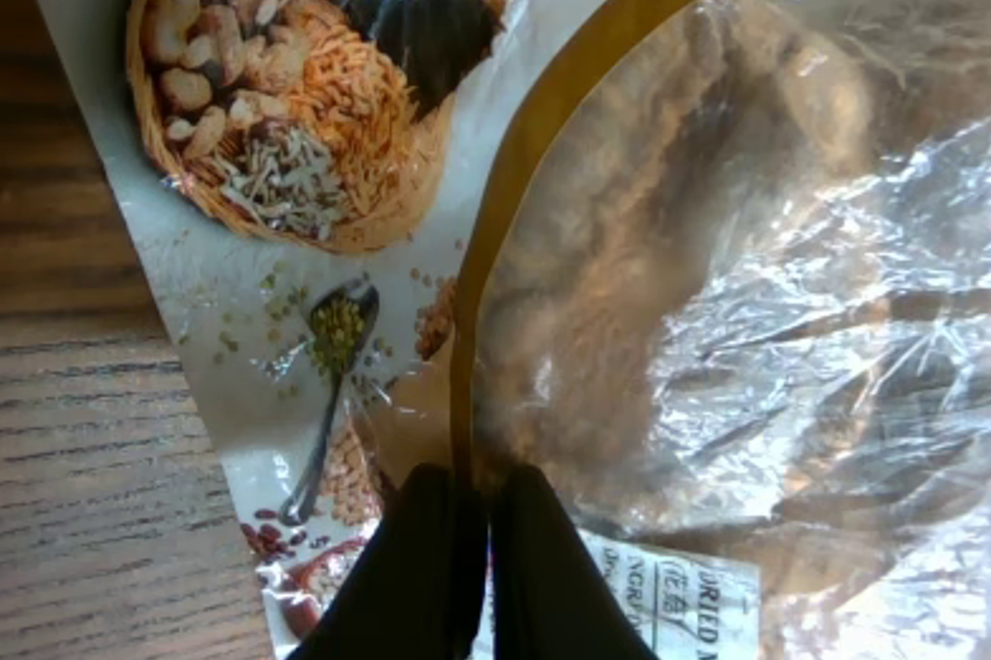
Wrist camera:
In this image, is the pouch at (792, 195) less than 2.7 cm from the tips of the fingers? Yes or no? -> no
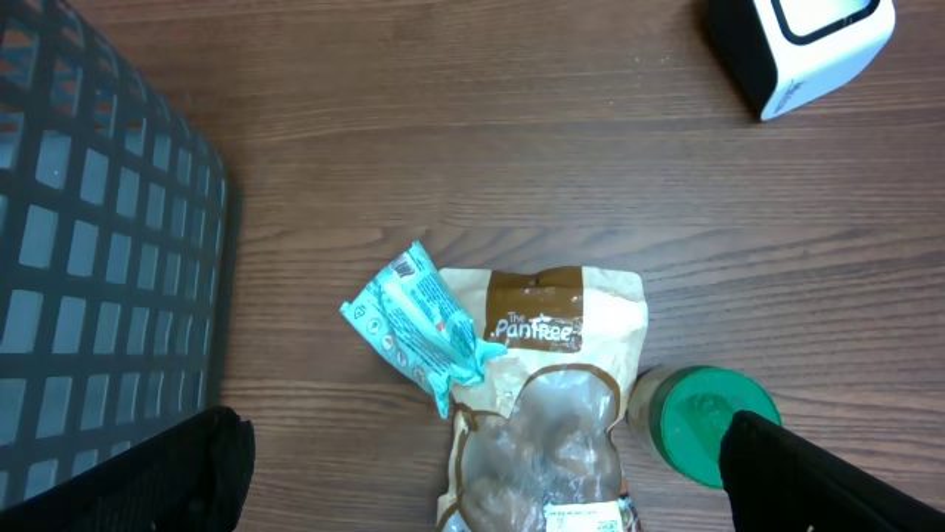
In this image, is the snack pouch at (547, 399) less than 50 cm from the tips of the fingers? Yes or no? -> yes
